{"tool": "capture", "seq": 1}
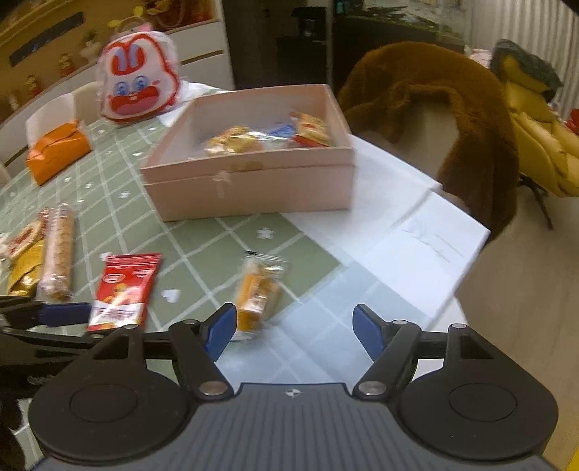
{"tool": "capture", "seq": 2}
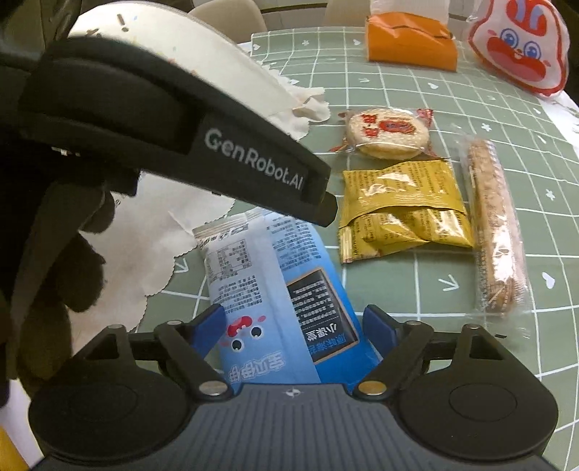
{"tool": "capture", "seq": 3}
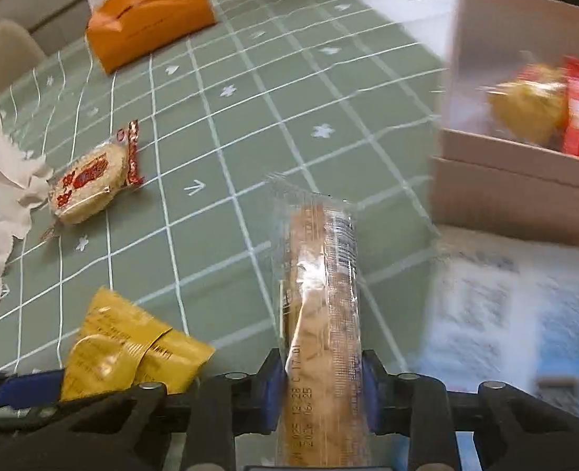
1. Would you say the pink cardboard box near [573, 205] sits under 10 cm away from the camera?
Nope
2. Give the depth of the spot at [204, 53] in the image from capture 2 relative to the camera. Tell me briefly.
The depth is 20.3 cm.
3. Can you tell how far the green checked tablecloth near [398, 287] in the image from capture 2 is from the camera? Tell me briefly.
About 16.6 cm.
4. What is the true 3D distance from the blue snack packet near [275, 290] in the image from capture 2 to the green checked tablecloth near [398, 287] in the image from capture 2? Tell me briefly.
Around 8.0 cm, point to point.
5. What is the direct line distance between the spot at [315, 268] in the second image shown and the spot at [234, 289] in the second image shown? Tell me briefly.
Around 5.2 cm.
